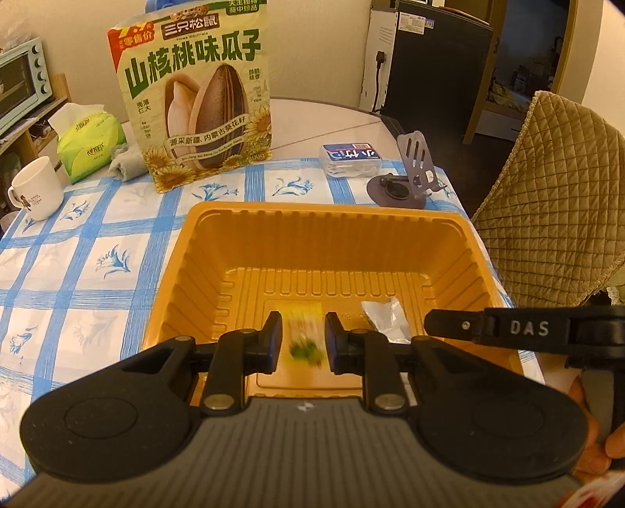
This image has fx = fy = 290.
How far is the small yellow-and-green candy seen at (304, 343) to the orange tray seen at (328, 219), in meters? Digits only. 0.114
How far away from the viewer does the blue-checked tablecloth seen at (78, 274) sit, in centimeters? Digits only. 27.6
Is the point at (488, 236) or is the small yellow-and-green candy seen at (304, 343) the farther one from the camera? point at (488, 236)
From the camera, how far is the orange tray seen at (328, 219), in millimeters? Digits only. 266
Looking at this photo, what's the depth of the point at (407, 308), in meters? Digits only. 0.269
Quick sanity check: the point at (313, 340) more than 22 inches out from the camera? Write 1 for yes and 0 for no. 0
